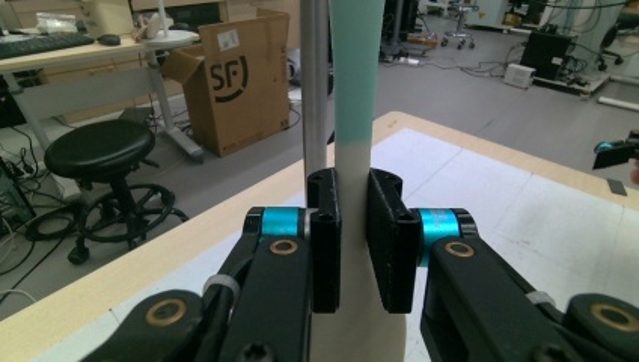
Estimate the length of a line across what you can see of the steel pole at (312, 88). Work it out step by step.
Physical size ≈ 1.7 cm
Edge pixels: (302, 88), (327, 88)
Size in pixels = 327 − 302 = 25 px
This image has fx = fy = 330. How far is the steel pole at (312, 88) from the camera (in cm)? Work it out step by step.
Distance from the camera = focal length × physical size ÷ size in pixels = 330 × 1.7 ÷ 25 = 22.4 cm
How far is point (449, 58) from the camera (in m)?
3.577
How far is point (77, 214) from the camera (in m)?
1.390
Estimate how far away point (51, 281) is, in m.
1.151
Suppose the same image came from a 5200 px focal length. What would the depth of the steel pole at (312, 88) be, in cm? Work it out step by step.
Distance from the camera = focal length × physical size ÷ size in pixels = 5200 × 1.7 ÷ 25 = 353.6 cm
